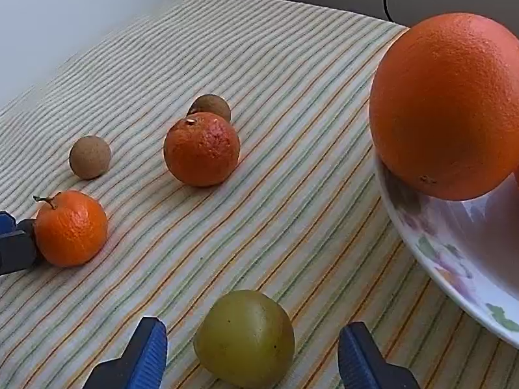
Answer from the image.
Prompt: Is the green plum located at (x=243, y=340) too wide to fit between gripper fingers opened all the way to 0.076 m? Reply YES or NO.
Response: NO

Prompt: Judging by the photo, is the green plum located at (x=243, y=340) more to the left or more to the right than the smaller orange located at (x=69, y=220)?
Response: right

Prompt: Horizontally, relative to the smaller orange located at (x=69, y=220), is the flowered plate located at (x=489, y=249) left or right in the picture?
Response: right

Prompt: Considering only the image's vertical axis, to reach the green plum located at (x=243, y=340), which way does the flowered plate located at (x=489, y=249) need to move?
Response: down

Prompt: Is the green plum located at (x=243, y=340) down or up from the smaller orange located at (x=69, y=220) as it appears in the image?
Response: down

